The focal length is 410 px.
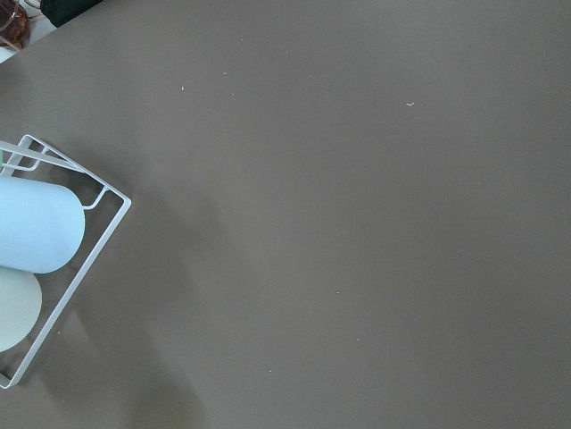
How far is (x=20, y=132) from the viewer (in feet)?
1.444

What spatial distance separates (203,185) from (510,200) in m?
0.304

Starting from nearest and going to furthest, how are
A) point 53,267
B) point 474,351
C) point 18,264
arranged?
point 18,264 < point 53,267 < point 474,351

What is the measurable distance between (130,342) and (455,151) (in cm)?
37.7

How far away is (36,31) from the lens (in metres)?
0.540

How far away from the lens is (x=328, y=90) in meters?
0.421

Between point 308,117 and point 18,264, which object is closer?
point 18,264

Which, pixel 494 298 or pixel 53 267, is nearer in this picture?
pixel 53 267

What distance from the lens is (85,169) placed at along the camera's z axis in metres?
0.424

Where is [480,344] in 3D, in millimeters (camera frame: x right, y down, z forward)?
(187, 122, 398)

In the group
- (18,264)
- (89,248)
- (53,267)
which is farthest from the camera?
(89,248)

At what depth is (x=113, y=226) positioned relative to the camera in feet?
1.394

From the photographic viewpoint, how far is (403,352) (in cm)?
40.2

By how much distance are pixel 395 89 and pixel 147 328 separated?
13.64 inches

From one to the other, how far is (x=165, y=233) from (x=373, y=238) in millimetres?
210

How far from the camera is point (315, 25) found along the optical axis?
1.397 feet

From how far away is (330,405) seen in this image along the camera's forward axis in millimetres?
403

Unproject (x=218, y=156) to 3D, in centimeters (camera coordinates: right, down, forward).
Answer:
(-6.9, -6.1, 42.5)

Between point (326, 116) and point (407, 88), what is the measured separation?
8.5 cm

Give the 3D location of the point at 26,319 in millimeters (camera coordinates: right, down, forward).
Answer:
(-213, 84, 339)

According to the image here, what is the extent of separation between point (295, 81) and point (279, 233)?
156 mm

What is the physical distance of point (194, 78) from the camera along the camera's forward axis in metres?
0.431
